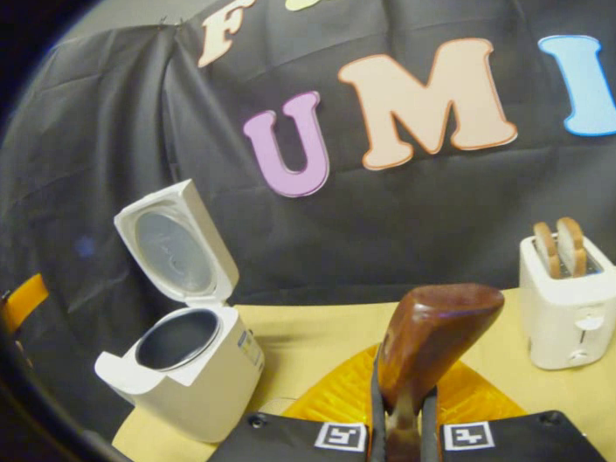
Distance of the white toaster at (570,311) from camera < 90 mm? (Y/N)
N
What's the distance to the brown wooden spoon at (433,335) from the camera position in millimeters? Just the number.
66
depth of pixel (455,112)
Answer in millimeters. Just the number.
510
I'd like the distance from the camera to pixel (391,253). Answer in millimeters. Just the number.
709
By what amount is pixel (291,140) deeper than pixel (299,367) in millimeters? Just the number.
218
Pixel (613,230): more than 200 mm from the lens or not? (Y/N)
Y
